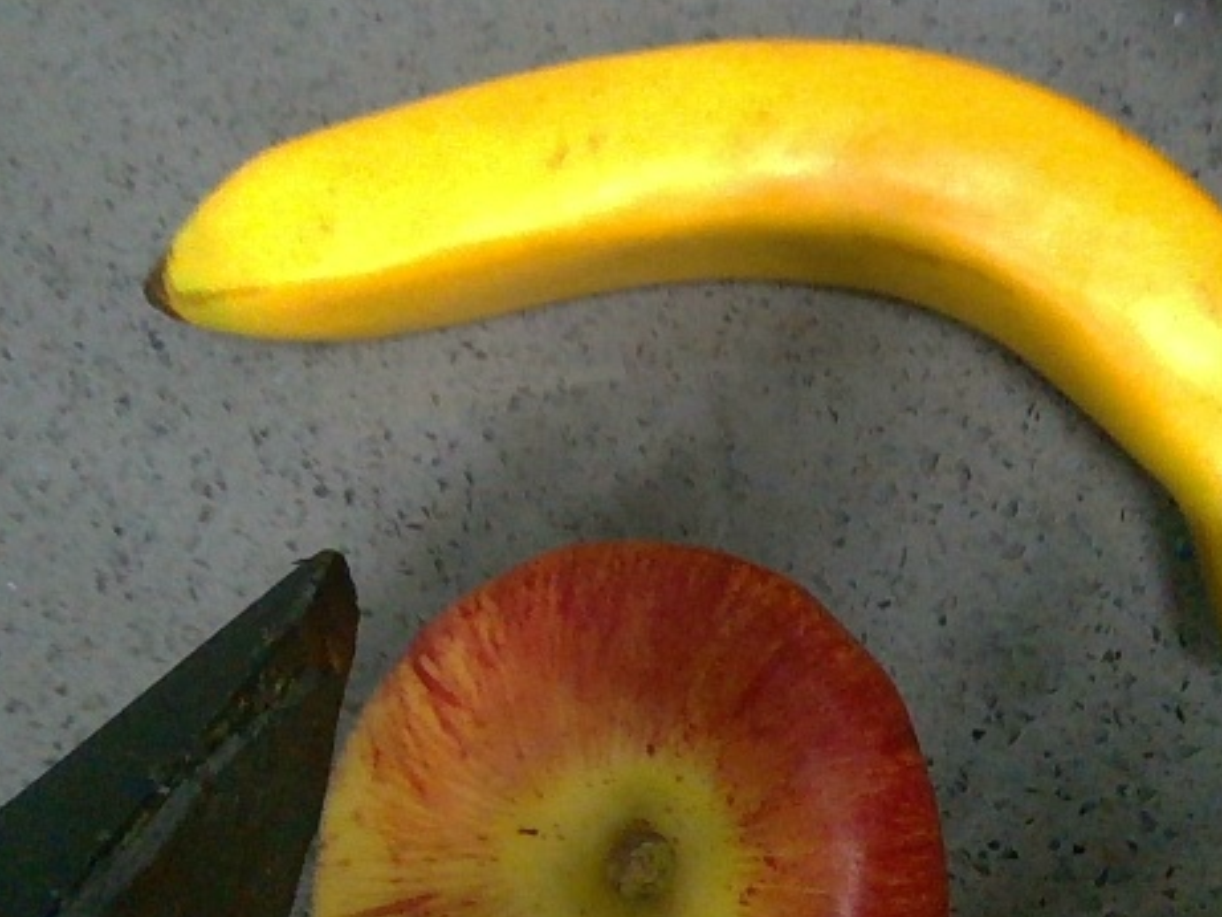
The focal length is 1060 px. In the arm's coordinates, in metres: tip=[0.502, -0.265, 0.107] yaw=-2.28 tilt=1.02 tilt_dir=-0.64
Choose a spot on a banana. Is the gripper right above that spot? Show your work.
Banana: pixel (939, 184)
Going straight down, the gripper lands at: (776, 595)
Offset right in the picture ≈ 0.026 m
Offset up in the picture ≈ 0.065 m
Picture right, in the arm's axes = (cos(yaw), sin(yaw)) = (cos(-2.28), sin(-2.28)) = (-0.651, -0.759)
Picture up, in the arm's axes = (-sin(yaw), cos(yaw)) = (0.759, -0.651)
Move = offset right * picture right + offset up * picture up = 0.026 * (-0.651, -0.759) + 0.065 * (0.759, -0.651) = (0.032, -0.062) m
New position = tip + move = (0.502, -0.265) + (0.032, -0.062) = (0.534, -0.327) m
Length of the move = sqrt(0.032^2 + (-0.062)^2) = 0.070 m
Lined up (within 0.02 m)? 0.070 >= 0.02, so no
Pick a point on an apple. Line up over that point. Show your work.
Apple: pixel (634, 756)
Going straight down, the gripper lands at: (776, 595)
Offset right in the picture ≈ -0.015 m
Offset up in the picture ≈ -0.017 m
Picture right, in the arm's axes = (cos(yaw), sin(yaw)) = (cos(-2.28), sin(-2.28)) = (-0.651, -0.759)
Picture up, in the arm's axes = (-sin(yaw), cos(yaw)) = (0.759, -0.651)
Move = offset right * picture right + offset up * picture up = -0.015 * (-0.651, -0.759) + (-0.017) * (0.759, -0.651) = (-0.003, 0.022) m
New position = tip + move = (0.502, -0.265) + (-0.003, 0.022) = (0.499, -0.243) m
Length of the move = sqrt((-0.003)^2 + 0.022^2) = 0.022 m
Already lined up (within 0.02 m)? 0.022 >= 0.02, so no
